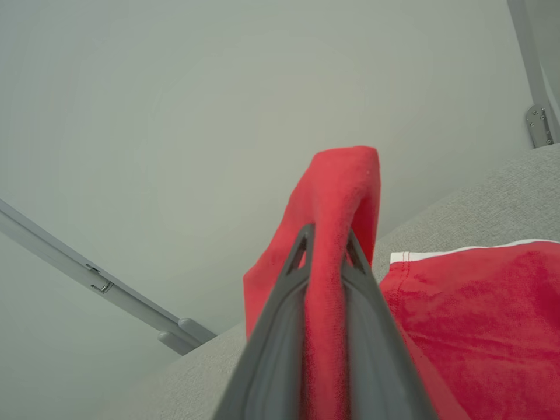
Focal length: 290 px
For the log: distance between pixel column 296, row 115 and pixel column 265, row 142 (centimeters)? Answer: approximately 7.1 cm
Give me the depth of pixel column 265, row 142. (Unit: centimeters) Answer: approximately 51.2 cm
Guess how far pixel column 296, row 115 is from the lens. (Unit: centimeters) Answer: approximately 48.6 cm
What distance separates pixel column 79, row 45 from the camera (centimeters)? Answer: approximately 42.4 cm
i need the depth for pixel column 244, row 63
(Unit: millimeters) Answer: approximately 448 mm
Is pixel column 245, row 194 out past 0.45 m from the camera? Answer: yes
